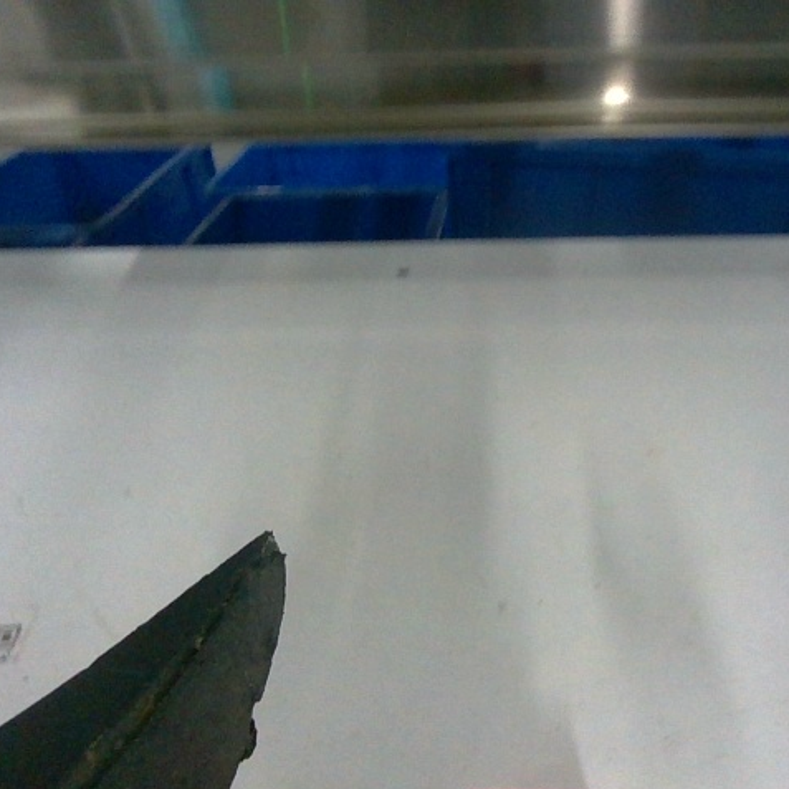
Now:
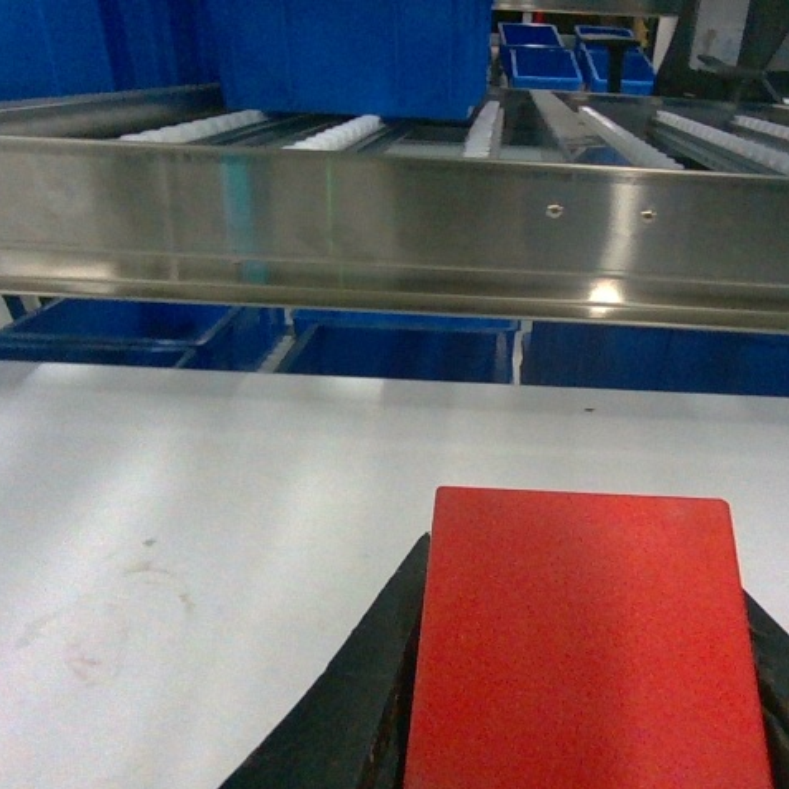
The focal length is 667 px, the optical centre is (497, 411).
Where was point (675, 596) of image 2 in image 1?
moved
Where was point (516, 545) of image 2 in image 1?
moved
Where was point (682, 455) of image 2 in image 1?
[509, 326]
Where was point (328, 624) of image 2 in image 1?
out of view
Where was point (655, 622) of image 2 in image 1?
moved
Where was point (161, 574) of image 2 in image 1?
out of view
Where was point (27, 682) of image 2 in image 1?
out of view
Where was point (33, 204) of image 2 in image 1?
out of view
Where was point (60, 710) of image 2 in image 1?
out of view
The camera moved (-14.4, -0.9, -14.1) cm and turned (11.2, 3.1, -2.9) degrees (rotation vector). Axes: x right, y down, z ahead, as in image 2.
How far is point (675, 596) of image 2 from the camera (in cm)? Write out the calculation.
Match in image 1: it moved, so can't triangulate
Depth by eye ≈ 7.2 cm
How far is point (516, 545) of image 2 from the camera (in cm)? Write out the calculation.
Match in image 1: it moved, so can't triangulate
Depth by eye ≈ 7.6 cm
